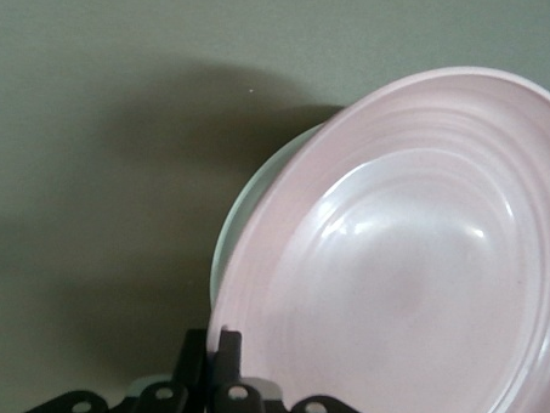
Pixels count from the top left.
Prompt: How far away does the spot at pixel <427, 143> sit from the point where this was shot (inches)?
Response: 7.1 inches

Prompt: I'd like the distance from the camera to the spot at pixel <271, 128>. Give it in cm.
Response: 27.3 centimetres

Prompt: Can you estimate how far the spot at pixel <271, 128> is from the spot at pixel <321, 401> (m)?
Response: 0.183 metres

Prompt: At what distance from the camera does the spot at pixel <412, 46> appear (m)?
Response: 0.291 metres

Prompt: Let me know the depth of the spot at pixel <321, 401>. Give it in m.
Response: 0.116 metres

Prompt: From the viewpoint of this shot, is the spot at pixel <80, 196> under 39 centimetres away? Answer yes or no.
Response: yes

